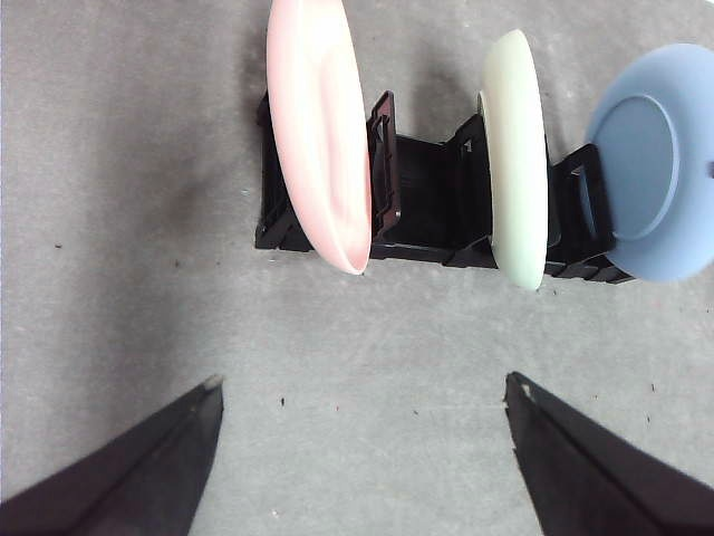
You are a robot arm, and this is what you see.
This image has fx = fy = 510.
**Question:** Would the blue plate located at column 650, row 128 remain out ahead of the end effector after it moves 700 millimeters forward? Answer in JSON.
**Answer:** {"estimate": false}

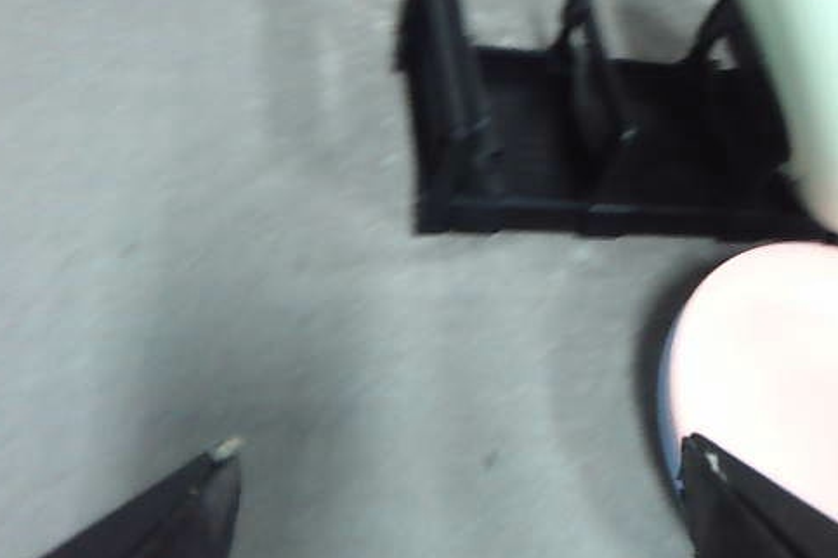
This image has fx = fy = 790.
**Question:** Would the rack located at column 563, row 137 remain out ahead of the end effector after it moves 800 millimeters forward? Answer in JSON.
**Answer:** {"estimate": false}

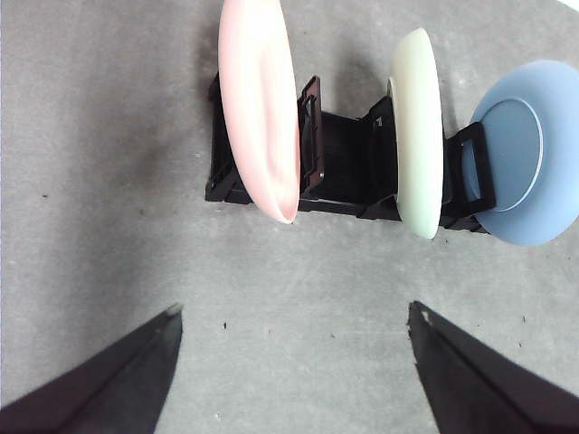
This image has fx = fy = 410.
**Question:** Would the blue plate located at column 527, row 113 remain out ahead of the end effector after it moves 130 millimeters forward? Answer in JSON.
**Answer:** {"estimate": true}

